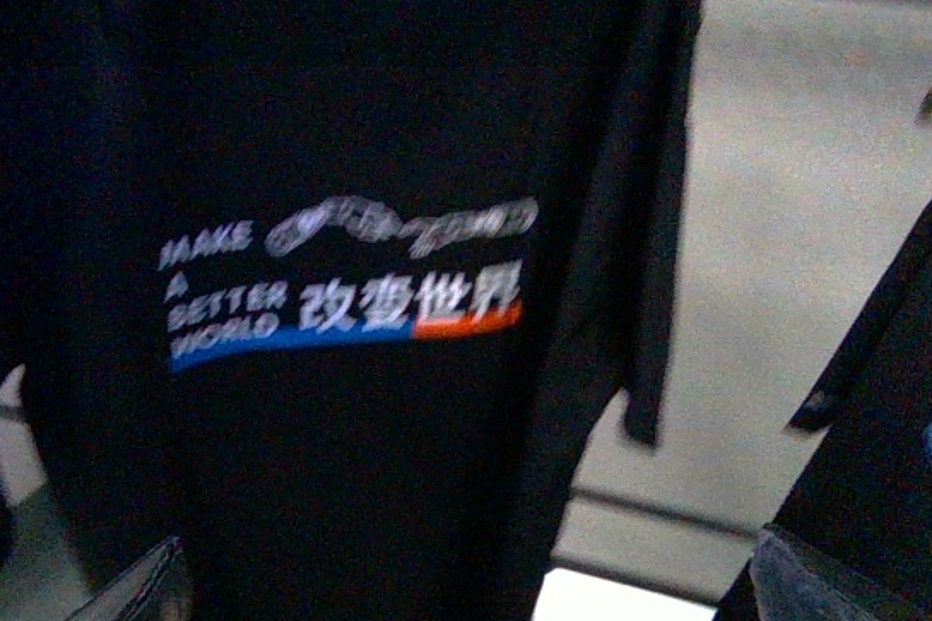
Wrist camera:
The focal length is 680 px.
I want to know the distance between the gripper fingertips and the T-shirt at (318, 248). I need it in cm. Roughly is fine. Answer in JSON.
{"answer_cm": 33}
